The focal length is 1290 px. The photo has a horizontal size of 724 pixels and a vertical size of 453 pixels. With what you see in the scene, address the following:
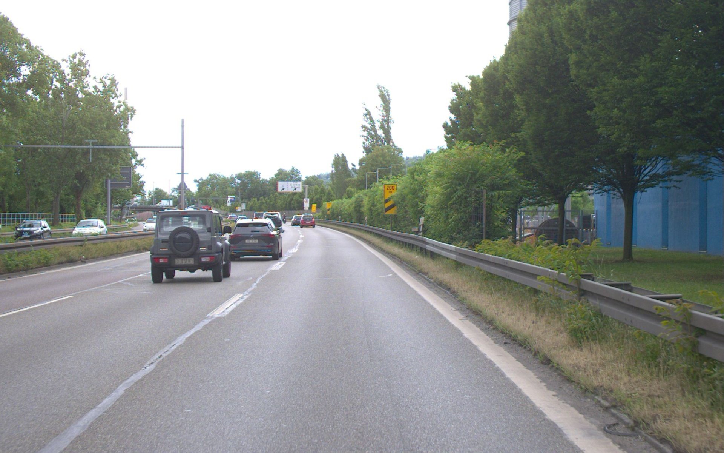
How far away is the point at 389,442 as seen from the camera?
8620 millimetres

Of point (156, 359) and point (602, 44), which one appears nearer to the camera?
point (156, 359)

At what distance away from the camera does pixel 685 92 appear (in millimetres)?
28504

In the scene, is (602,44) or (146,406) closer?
(146,406)

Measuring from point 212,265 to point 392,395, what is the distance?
725 inches

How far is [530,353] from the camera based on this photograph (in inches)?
538

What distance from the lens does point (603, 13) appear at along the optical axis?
31.2 metres

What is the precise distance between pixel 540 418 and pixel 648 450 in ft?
4.58

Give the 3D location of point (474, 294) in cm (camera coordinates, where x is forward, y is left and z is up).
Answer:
(2099, -187, -117)

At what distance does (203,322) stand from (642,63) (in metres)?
17.2

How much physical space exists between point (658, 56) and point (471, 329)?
19334 millimetres

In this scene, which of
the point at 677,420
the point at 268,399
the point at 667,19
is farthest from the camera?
the point at 667,19

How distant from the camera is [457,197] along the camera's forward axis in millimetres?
32963

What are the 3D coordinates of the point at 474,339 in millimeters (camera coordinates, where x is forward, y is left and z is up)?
(15329, -1357, -1382)

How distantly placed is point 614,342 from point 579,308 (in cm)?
220

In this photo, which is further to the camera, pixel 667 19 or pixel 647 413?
pixel 667 19

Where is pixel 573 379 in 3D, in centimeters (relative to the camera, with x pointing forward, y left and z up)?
(1103, -183, -134)

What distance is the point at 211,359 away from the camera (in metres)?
13.6

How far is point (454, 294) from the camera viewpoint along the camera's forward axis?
2332 cm

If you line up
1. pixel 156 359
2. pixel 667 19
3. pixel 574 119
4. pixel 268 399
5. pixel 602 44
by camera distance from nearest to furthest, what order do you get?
pixel 268 399
pixel 156 359
pixel 667 19
pixel 602 44
pixel 574 119

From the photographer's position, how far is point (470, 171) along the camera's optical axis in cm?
3230

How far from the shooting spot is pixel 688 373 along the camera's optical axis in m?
9.50

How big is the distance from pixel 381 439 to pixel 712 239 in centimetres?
4865
